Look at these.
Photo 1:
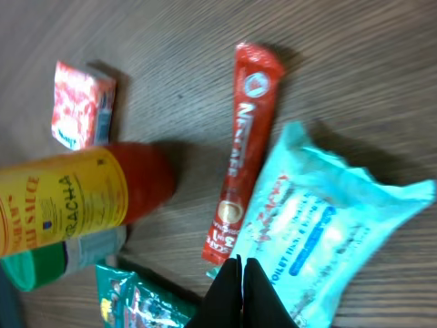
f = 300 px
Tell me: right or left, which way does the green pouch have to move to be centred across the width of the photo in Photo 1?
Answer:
right
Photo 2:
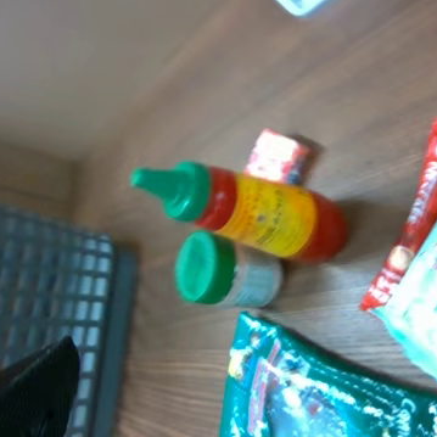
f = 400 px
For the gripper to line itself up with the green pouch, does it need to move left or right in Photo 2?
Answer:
right
